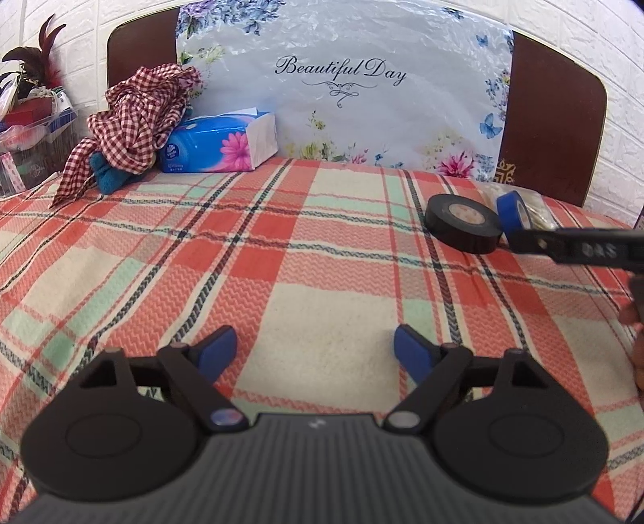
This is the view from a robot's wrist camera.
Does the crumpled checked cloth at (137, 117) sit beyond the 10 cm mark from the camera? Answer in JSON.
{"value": true}
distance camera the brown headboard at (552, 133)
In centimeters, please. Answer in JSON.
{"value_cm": 32.0}
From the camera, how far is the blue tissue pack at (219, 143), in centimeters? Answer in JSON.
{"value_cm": 32.0}
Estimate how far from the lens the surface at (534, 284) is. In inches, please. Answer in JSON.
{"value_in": 7.8}
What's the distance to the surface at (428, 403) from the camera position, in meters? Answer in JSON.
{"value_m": 0.063}
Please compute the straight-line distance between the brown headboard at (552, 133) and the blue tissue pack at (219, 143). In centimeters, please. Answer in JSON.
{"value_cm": 47.7}
